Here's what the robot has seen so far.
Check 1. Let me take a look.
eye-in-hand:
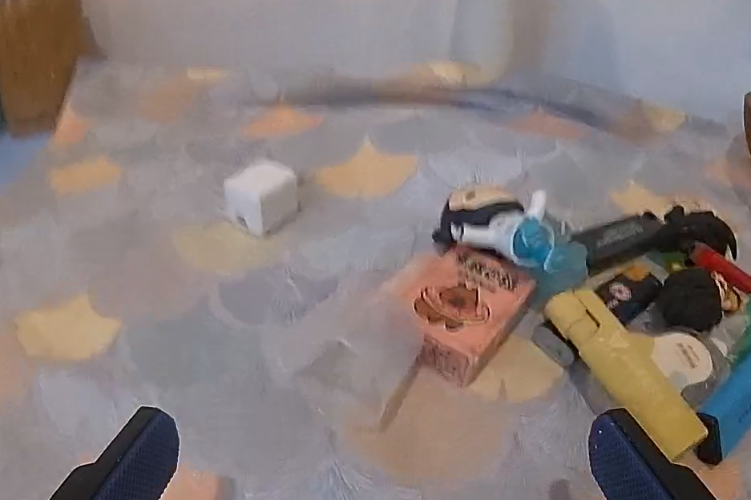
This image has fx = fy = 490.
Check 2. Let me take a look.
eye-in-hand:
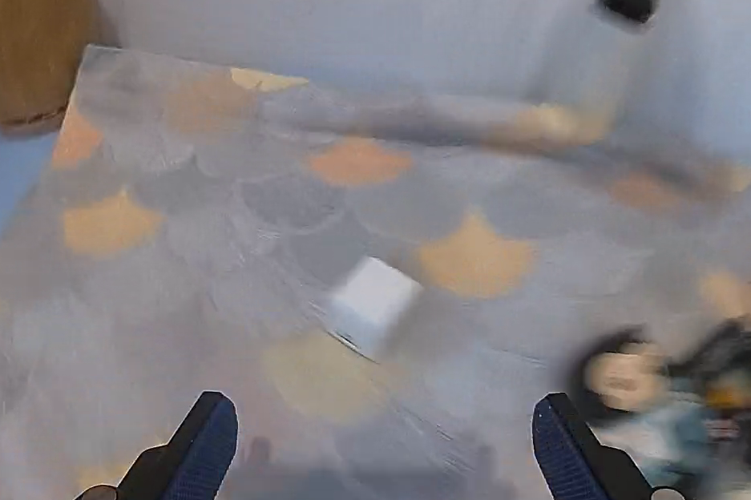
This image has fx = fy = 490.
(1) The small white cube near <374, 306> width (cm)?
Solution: About 2.9 centimeters
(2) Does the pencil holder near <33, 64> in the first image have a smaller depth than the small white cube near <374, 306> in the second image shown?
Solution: No
